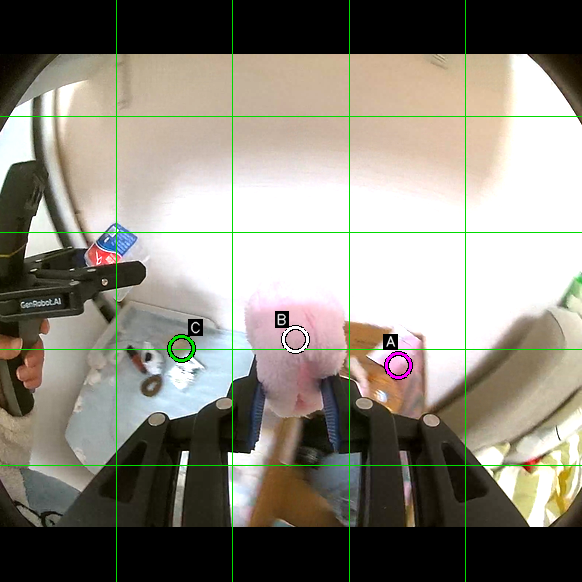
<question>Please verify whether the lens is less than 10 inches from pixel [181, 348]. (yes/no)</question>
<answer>No</answer>
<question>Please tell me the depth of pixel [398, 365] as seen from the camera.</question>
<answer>Estimated at 12.8 inches.</answer>
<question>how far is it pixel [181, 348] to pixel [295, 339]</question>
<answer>About 14.5 inches, straight-line.</answer>
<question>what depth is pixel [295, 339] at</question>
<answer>3.6 inches, roughly.</answer>
